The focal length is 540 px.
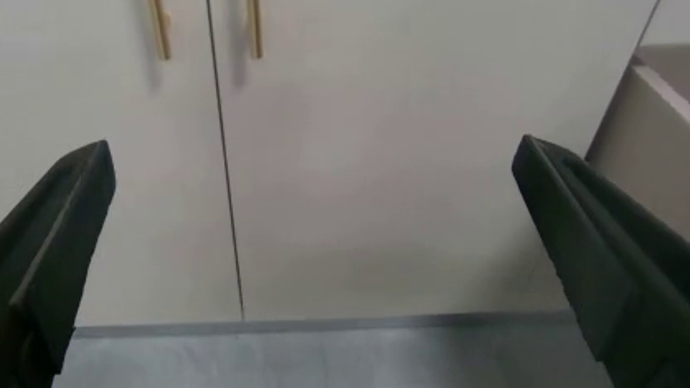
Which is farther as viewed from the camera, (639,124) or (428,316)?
(428,316)

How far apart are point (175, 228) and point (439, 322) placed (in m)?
0.512

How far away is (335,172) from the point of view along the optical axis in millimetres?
612

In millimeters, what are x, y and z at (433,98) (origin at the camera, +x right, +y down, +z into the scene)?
(88, -98, 560)

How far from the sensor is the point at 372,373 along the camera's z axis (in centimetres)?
87.6

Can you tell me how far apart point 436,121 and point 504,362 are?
504 millimetres

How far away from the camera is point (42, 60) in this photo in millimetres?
457

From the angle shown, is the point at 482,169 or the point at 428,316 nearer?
the point at 482,169

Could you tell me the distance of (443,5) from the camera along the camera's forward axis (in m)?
0.489

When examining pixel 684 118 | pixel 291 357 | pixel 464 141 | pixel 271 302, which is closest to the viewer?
pixel 684 118

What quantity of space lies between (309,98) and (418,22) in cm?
12.5

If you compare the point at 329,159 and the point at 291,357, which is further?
the point at 291,357

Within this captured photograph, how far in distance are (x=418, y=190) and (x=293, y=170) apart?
0.154m

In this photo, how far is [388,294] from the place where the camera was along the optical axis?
0.792m

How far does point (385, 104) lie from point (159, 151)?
0.792 feet

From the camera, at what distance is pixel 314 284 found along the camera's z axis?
75.5cm

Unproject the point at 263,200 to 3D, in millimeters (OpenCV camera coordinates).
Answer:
(-97, 8, 625)

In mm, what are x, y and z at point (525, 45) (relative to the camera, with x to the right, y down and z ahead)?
(170, -142, 532)

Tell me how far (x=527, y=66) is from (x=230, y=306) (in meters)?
0.496

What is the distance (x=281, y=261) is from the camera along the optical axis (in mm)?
710

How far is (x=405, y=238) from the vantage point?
70.8cm

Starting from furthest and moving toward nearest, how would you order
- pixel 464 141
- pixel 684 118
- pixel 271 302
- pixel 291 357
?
pixel 291 357 → pixel 271 302 → pixel 464 141 → pixel 684 118

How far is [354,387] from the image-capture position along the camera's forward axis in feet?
2.812
